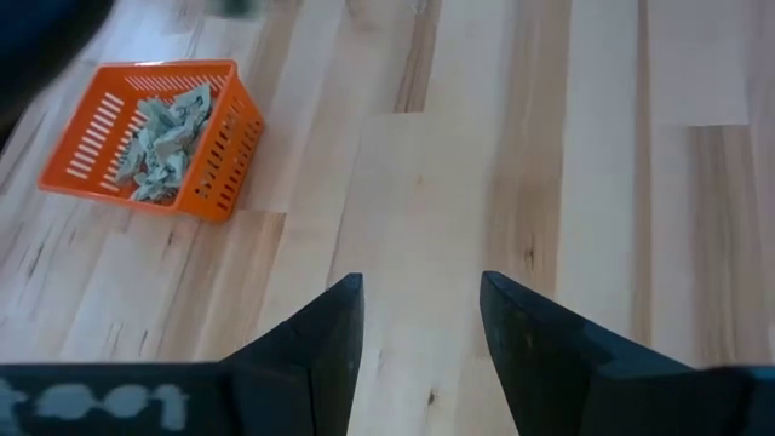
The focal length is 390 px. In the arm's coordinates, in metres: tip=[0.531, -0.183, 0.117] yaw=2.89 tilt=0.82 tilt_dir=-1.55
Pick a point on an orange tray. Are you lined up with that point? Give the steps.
Orange tray: at (81, 167)
Going straight down, the gripper lands at: (471, 343)
Offset right in the picture ≈ -0.295 m
Offset up in the picture ≈ 0.144 m
Picture right, in the arm's axes = (cos(yaw), sin(yaw)) = (cos(2.89), sin(2.89)) = (-0.969, 0.249)
Picture up, in the arm's axes = (-sin(yaw), cos(yaw)) = (-0.249, -0.969)
Move = offset right × picture right + offset up × picture up = -0.295 × (-0.969, 0.249) + 0.144 × (-0.249, -0.969) = (0.250, -0.213) m
Goal = tip + move = (0.531, -0.183) + (0.250, -0.213) = (0.781, -0.396) m
Length of the move = √(0.250² + (-0.213)²) = 0.328 m
Lined up (within 0.02 m)? 0.328 ≥ 0.02, so no
